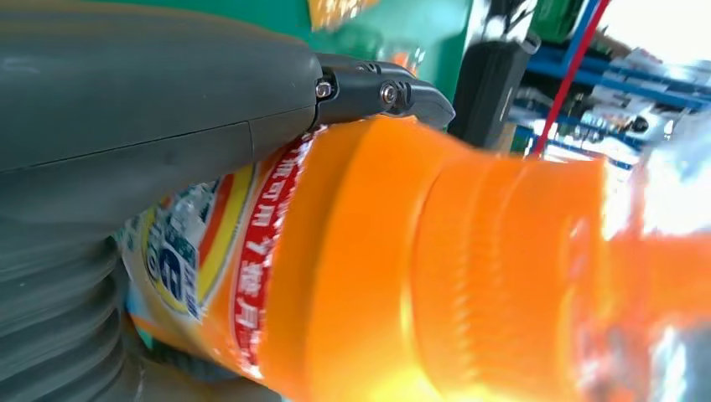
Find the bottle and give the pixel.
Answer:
[470, 268]

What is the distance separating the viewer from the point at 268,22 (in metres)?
0.337

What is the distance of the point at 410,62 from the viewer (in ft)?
1.606

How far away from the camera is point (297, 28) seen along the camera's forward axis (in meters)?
0.368
